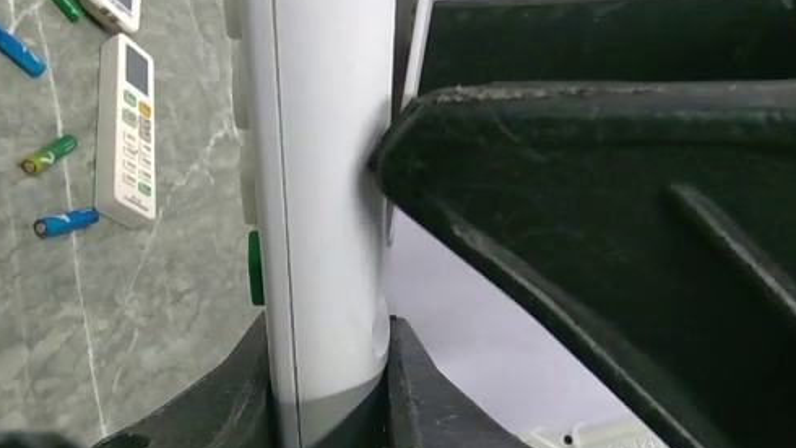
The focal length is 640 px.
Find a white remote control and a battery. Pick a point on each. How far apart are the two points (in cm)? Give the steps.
White remote control: pixel (124, 156), depth ≈ 41.1 cm
Battery: pixel (64, 145), depth ≈ 37.9 cm
Gap in the image plane ≈ 2.4 cm
Depth gap = 41.1 - 37.9 = 3.2 cm
Distance = √(gap in the image plane² + depth gap²) = √(2.4² + 3.2²) = 4.0 cm
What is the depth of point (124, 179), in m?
0.403
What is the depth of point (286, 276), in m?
0.086
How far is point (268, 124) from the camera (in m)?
0.075
